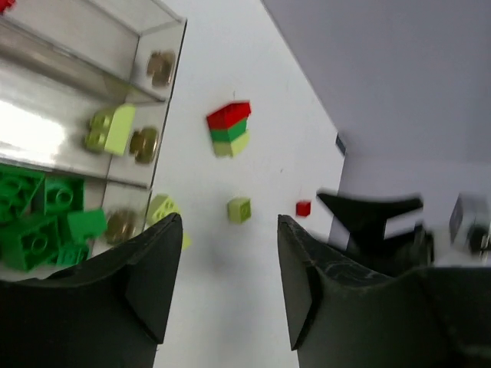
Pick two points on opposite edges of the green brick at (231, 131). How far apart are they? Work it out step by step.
Real size ≈ 5.1 cm
Endpoints: (211, 138), (246, 127)
Size in pixels = √((246 - 211)² + (138 - 127)²) = 37 px
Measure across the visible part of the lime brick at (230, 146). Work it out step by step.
Real size ≈ 5.3 cm
Endpoints: (215, 152), (249, 140)
Size in pixels = √((249 - 215)² + (152 - 140)²) = 36 px
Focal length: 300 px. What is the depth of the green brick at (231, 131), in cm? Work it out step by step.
Depth = focal length · real size / size in pixels = 300 · 5.1 / 37 = 41.4 cm
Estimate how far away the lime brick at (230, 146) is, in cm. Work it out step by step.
Depth = focal length · real size / size in pixels = 300 · 5.3 / 36 = 44.2 cm
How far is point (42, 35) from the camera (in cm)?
23.9
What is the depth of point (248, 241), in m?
0.533
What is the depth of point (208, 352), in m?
0.469
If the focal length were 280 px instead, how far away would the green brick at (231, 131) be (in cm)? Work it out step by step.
Depth = focal length · real size / size in pixels = 280 · 5.1 / 37 = 38.6 cm
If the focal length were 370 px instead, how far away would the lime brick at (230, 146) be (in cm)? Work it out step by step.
Depth = focal length · real size / size in pixels = 370 · 5.3 / 36 = 54.5 cm
